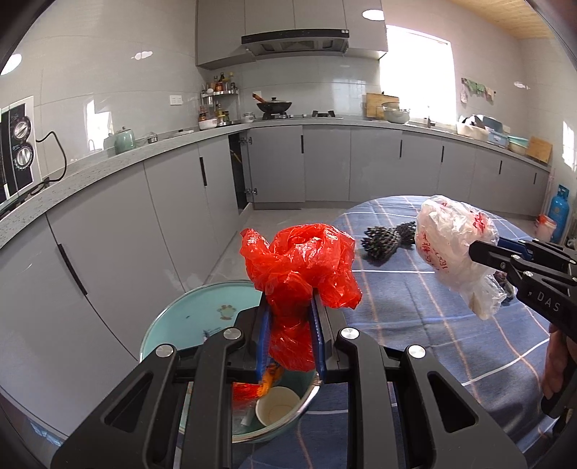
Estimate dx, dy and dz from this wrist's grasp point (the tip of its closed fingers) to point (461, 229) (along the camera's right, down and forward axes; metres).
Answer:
(0.143, -0.042, 0.013)

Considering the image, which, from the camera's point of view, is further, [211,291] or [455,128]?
[455,128]

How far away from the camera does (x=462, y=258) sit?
0.14m

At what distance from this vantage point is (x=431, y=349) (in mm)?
168

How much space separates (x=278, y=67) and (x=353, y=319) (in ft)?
7.82

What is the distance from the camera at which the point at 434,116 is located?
5.822 feet

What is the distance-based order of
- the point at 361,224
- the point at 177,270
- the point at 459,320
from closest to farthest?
the point at 459,320
the point at 361,224
the point at 177,270

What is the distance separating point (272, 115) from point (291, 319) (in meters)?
1.99

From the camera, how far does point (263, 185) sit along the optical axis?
6.135 feet

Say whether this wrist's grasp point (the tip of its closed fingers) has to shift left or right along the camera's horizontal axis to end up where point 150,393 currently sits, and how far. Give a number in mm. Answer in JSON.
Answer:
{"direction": "left", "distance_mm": 41}

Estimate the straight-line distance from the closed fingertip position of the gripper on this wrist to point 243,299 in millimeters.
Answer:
206

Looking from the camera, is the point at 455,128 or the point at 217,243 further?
the point at 455,128

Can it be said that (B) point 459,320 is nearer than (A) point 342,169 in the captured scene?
Yes

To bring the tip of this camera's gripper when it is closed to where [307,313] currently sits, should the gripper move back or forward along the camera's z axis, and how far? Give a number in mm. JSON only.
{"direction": "back", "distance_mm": 25}

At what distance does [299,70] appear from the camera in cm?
177.4

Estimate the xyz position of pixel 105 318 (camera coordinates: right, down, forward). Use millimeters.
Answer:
(-511, 225, 433)

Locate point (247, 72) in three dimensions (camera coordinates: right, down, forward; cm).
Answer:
(-42.5, -170.9, 181.7)

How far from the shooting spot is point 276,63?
1753 millimetres

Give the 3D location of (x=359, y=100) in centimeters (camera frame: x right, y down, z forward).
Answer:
(70.5, -137.4, 186.1)

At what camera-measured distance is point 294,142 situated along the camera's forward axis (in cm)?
165.5

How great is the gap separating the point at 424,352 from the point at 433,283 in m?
0.25

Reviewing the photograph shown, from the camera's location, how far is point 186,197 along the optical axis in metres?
0.89

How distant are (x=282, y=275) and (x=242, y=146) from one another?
1.82m

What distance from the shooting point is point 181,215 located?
856 millimetres

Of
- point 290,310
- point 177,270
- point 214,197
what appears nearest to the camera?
point 290,310

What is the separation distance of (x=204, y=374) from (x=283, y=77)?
2.42 meters

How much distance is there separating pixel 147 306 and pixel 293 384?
1.945ft
